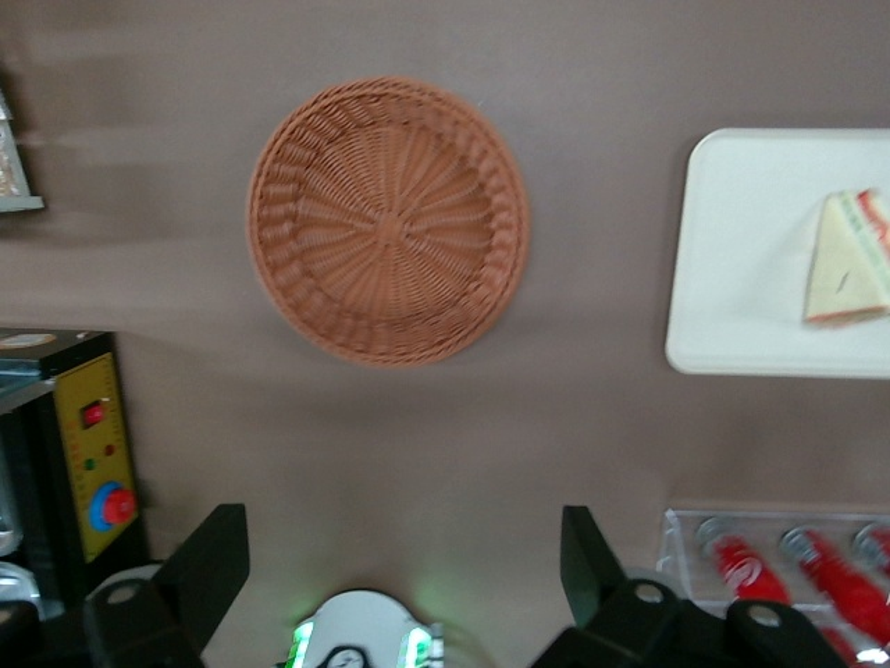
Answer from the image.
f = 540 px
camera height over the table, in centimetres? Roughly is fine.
62
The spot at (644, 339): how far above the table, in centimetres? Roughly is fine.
0
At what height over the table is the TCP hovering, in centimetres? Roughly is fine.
48
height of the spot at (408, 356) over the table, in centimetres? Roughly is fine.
5
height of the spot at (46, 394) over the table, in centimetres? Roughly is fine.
12
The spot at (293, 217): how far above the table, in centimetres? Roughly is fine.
2
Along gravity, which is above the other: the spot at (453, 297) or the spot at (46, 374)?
spot at (46, 374)
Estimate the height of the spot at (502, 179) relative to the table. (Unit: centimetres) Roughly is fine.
5
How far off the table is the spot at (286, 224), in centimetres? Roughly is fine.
2
